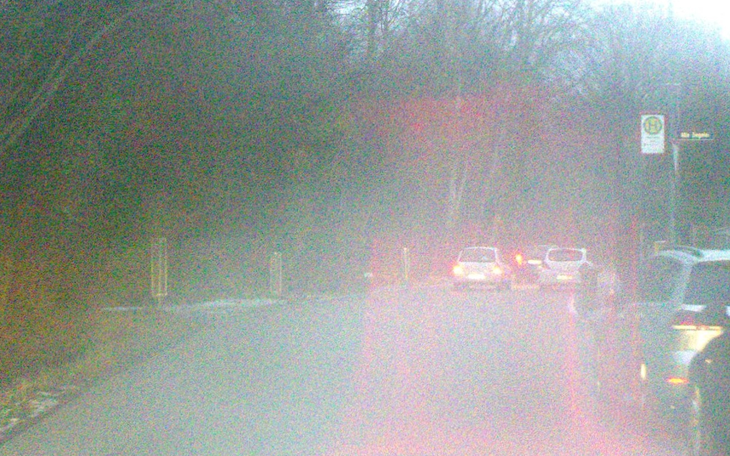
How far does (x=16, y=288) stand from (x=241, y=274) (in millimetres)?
20191

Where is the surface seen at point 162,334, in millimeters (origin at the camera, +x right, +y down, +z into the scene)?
(-2779, 1464, 28757)

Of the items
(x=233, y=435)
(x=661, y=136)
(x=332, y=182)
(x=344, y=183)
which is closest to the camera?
(x=233, y=435)

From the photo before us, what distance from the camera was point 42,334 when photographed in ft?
101

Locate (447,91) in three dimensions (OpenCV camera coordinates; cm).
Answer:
(311, -512, 7883)

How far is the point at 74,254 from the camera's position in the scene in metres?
33.1

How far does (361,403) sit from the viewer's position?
18.1 m

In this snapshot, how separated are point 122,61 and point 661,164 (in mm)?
11493

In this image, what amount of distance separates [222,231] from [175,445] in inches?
1412

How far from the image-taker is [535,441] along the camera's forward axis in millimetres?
15407

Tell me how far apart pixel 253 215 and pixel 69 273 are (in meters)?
22.1

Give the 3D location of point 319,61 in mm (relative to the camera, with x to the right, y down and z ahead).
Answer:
(-1126, -4084, 51880)

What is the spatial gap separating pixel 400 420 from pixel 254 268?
3635 cm

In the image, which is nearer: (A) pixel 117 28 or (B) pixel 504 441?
(B) pixel 504 441

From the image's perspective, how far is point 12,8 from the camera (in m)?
23.7

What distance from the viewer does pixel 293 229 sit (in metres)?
57.4

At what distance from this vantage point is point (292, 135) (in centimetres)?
5444

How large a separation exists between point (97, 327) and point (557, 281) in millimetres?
38784

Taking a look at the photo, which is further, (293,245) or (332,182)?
(332,182)

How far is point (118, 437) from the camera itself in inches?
583

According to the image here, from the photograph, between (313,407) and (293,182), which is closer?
(313,407)

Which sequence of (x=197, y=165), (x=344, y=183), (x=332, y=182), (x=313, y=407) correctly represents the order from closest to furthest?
(x=313, y=407) < (x=197, y=165) < (x=332, y=182) < (x=344, y=183)

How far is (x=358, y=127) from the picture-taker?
5957 centimetres
